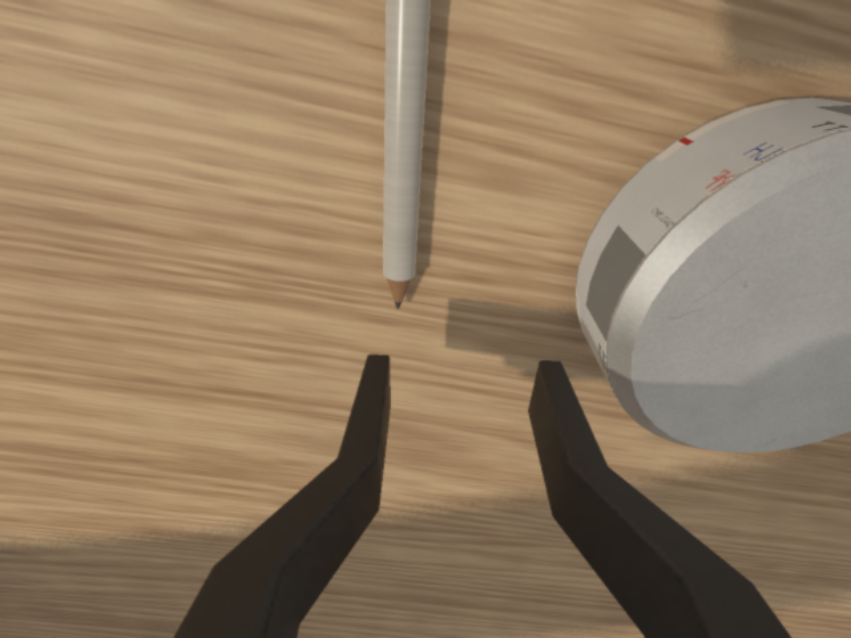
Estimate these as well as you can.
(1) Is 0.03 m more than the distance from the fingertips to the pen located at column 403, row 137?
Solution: No.
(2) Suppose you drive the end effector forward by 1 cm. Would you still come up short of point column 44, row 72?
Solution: Yes.
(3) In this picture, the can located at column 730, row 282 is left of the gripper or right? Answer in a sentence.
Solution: In this image, the can located at column 730, row 282 sits on the gripper's right.
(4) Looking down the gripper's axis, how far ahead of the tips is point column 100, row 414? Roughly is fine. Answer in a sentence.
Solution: In the gripper's forward direction, the gap from the tips to point column 100, row 414 measures 3 cm.
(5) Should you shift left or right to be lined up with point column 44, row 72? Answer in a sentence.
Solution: From the hand's current position, point column 44, row 72 is to the left.
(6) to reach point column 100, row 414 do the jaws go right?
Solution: No.
